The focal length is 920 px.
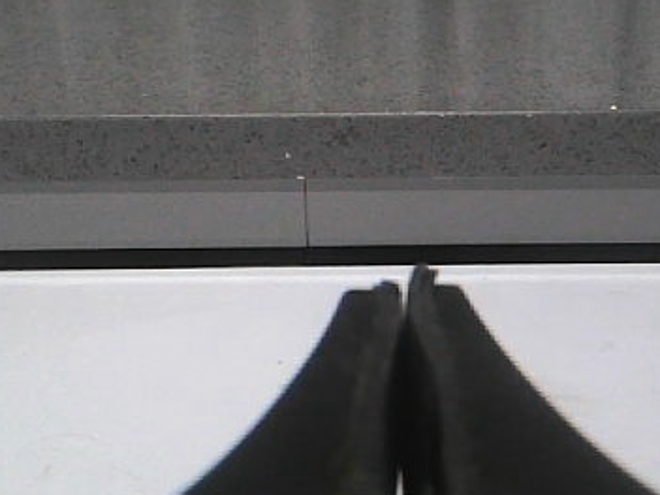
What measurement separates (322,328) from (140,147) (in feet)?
0.475

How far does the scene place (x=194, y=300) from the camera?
1.722 ft

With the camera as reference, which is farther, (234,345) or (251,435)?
(234,345)

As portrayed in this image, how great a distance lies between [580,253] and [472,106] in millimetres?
115

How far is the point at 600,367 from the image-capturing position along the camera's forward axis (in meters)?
0.450

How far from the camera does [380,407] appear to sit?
92 millimetres

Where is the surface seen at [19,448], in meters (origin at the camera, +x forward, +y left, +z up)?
(0.423, 0.132, -0.084)

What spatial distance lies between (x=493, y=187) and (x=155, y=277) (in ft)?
0.665

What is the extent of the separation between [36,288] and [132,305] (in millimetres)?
62

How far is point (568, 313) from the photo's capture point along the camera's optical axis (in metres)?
0.494

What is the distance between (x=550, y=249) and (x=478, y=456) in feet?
1.592

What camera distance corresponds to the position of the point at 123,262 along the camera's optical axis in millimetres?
569

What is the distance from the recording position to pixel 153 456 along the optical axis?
41.3cm

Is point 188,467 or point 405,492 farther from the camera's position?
point 188,467

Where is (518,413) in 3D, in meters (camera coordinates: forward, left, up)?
(0.087, -0.017, -0.015)

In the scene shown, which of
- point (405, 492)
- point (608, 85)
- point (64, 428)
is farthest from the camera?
point (608, 85)

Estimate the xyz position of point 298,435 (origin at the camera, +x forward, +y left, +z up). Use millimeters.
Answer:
(85, 3, -16)

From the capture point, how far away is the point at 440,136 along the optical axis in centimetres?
50.6

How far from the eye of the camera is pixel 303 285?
534mm

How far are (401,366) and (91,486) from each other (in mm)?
316

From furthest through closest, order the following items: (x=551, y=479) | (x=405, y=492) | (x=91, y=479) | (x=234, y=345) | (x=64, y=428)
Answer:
(x=234, y=345) → (x=64, y=428) → (x=91, y=479) → (x=405, y=492) → (x=551, y=479)

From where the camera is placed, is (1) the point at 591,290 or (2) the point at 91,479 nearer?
(2) the point at 91,479

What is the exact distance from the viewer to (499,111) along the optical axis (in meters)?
0.499
